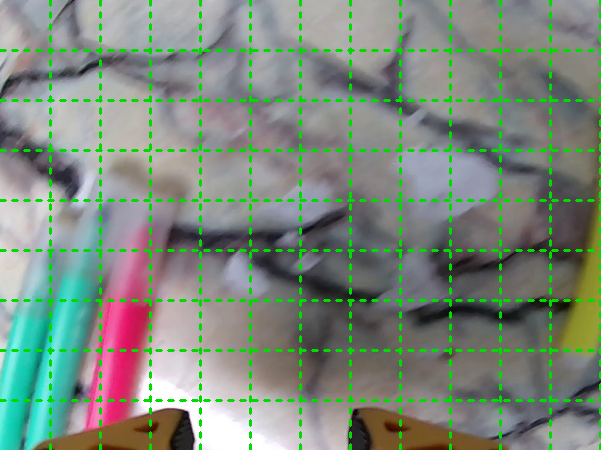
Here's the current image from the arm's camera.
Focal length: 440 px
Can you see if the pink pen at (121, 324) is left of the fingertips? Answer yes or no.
yes
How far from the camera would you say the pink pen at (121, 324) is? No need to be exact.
Its depth is about 13 cm.
